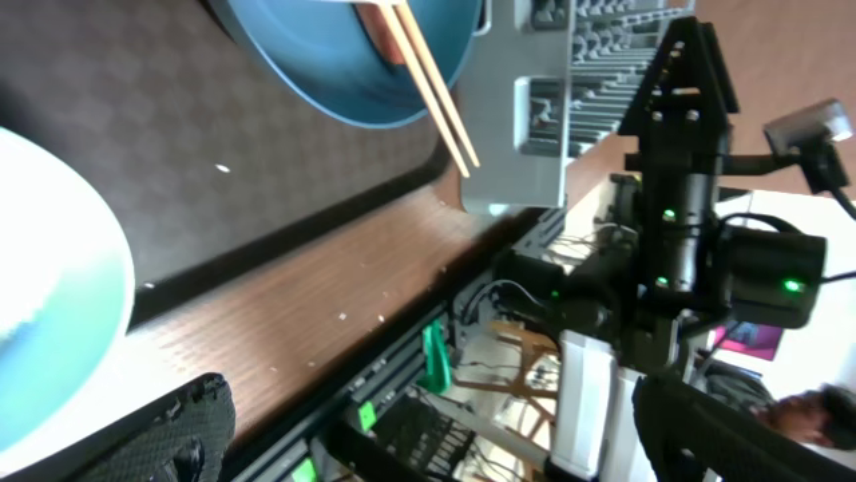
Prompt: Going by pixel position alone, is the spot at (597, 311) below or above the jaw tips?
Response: Above.

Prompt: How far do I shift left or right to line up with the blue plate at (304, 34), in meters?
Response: Left 0.073 m.

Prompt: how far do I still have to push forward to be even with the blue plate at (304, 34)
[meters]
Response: 0.205 m.

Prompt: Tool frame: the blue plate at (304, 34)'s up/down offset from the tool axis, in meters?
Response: Up 0.070 m.

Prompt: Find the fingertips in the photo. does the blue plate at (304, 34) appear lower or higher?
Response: Higher.

